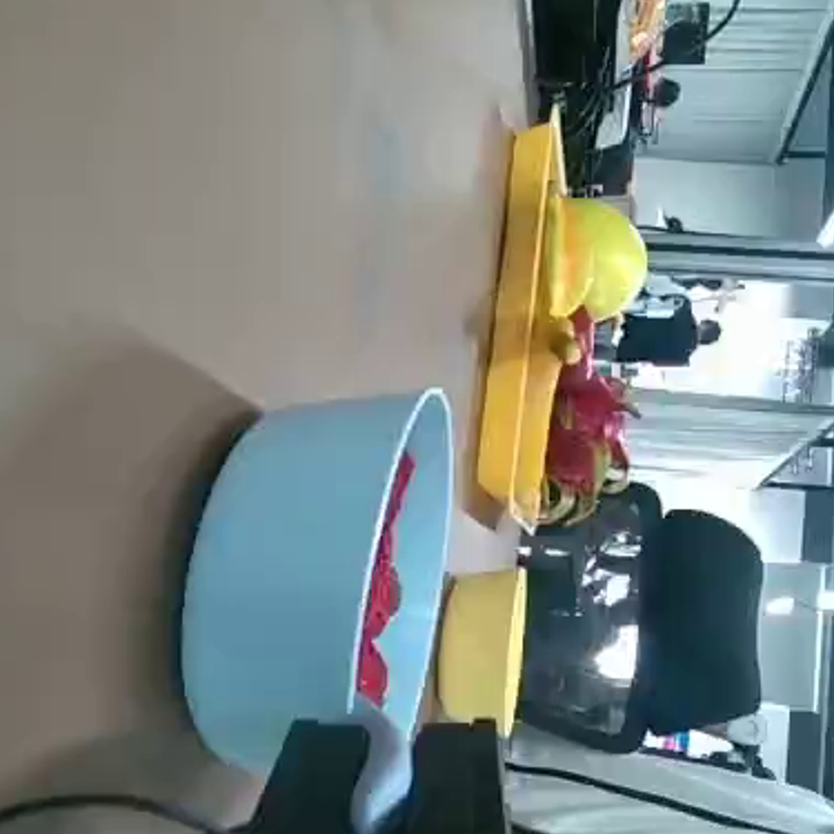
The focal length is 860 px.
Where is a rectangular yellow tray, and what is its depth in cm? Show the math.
Position in the image: (523, 370)
Endpoints: (506, 507), (553, 114)
Span in pixels = √((553 − 506)² + (507 − 114)²) = 396 px
True span ≈ 31.6 cm
Distance = focal length × true span ÷ span in pixels = 860 × 31.6 ÷ 396 = 68.6 cm
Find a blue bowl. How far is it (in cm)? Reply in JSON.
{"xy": [281, 561], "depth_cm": 18.5}
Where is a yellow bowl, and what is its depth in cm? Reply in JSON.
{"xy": [483, 617], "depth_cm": 55.9}
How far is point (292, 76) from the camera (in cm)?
24.6
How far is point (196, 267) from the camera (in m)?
0.203
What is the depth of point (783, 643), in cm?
668.5
